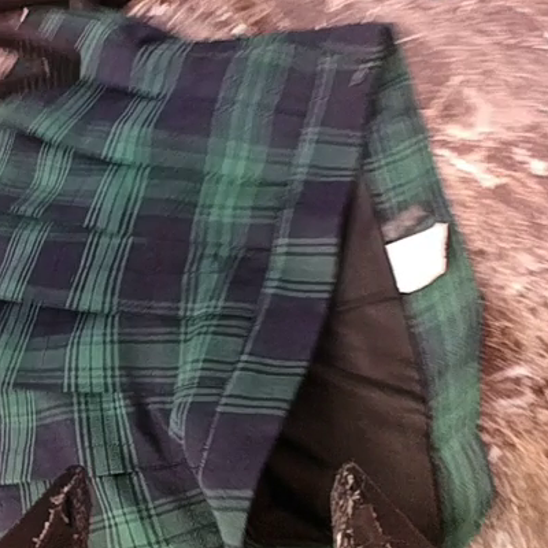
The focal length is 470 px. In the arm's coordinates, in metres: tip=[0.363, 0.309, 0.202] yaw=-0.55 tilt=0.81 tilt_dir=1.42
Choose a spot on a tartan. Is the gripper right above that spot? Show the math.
Tartan: pixel (141, 262)
Where the gripper would land: (326, 421)
Error right in the image ≈ -0.119 m
Error up in the image ≈ 0.104 m
Image right, in the arm's axes = (cos(yaw), sin(yaw)) = (cos(-0.55), sin(-0.55)) = (0.853, -0.523)
Image up, in the arm's axes = (-sin(yaw), cos(yaw)) = (0.523, 0.853)
Move = error right · image right + error up · image up = -0.119 · (0.853, -0.523) + 0.104 · (0.523, 0.853) = (-0.047, 0.151) m
Goal = tip + move = (0.363, 0.309) + (-0.047, 0.151) = (0.316, 0.460) m
Distance to move = √((-0.047)² + 0.151²) = 0.158 m
Lined up (within 0.02 m)? 0.158 ≥ 0.02, so no
